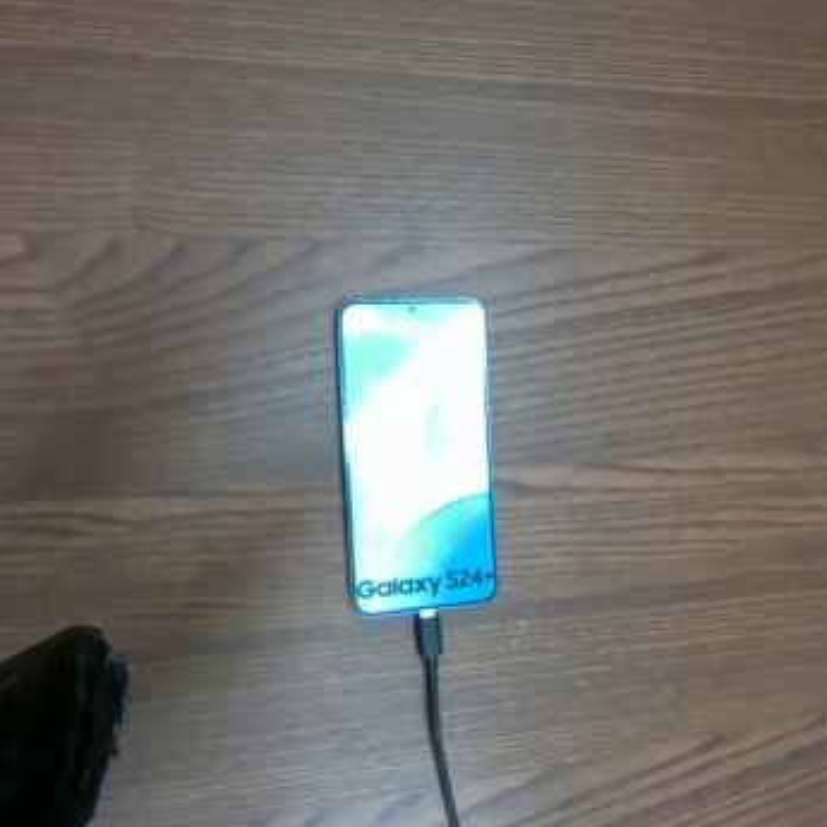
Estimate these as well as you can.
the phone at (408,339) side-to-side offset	Left: 5 centimeters.
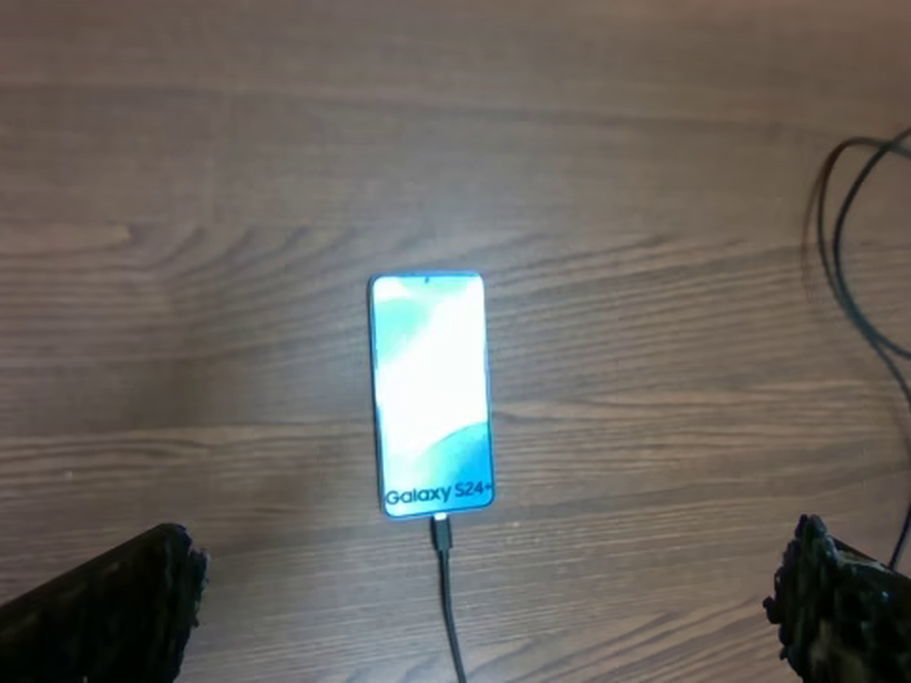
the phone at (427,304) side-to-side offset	Left: 5 centimeters.
